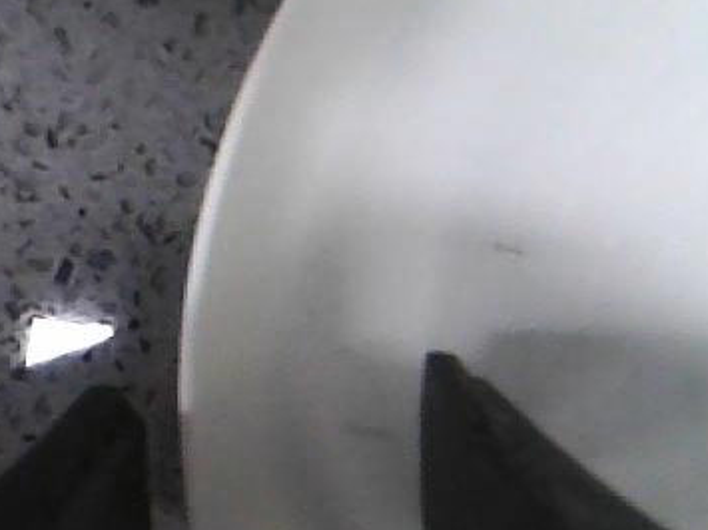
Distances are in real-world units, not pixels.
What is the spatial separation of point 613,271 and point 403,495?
40 millimetres

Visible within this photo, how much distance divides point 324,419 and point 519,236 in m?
0.035

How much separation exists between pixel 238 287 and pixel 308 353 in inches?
0.59

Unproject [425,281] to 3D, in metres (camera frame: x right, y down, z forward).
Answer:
(0.009, 0.002, 0.128)

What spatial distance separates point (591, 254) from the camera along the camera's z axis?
12.9cm

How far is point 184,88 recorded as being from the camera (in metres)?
0.126

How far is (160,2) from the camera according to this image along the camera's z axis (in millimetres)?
125

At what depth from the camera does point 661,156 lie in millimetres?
127

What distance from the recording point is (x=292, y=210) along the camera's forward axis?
0.388 ft

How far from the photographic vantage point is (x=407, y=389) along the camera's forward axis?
0.428 feet

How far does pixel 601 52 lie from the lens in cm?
12.5

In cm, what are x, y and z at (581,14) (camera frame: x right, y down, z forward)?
(2.8, -3.1, 12.3)

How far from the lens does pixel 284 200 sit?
117mm

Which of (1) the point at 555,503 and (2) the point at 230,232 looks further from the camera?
(2) the point at 230,232

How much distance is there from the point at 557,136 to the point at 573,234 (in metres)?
0.013

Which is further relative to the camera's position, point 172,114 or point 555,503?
point 172,114

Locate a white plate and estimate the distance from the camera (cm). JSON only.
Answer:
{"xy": [597, 148], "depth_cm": 12.7}
